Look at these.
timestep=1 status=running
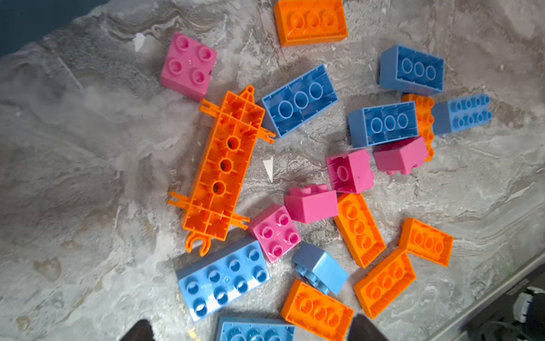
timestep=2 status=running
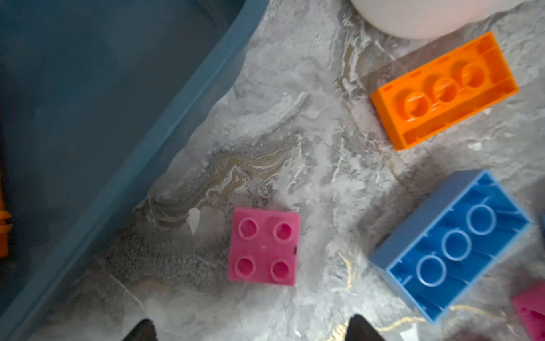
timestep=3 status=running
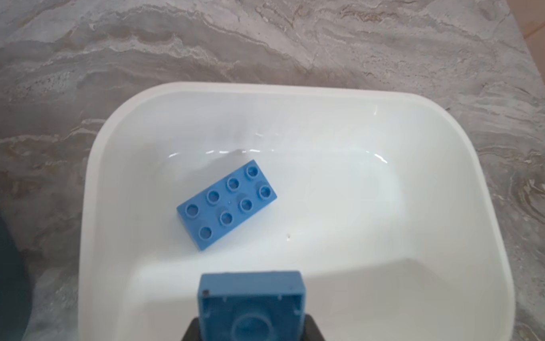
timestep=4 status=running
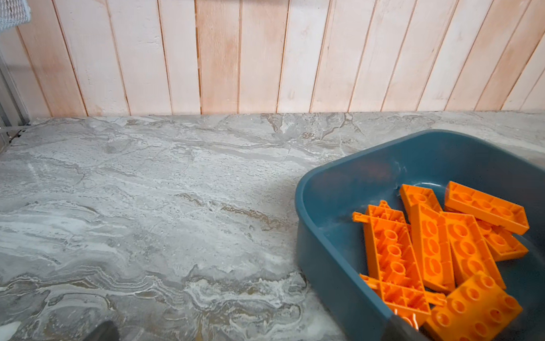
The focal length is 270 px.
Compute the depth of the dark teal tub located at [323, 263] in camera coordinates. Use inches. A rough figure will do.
7
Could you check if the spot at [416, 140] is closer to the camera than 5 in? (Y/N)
N
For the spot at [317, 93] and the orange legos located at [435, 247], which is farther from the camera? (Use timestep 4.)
spot at [317, 93]
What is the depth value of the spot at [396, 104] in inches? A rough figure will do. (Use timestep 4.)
22
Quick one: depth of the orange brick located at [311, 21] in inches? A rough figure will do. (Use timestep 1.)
9
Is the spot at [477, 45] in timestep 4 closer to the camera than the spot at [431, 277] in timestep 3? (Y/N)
N
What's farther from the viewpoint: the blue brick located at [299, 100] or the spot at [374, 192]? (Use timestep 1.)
spot at [374, 192]
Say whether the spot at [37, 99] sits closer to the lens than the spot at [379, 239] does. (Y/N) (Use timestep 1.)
Y
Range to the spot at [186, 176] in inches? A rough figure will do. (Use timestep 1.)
8
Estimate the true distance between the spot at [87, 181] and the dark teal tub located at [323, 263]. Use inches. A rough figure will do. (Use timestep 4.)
11
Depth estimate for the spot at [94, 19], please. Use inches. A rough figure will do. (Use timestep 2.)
5
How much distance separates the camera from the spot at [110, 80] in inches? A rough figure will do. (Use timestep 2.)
5
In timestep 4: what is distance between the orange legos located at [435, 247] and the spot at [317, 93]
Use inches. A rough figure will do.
13
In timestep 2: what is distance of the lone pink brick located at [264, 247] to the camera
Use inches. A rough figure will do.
5
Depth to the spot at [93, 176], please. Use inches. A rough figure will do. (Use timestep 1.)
7
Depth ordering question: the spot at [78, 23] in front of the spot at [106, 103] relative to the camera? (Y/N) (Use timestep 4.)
Y
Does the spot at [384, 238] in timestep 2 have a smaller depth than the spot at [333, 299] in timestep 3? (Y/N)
Y
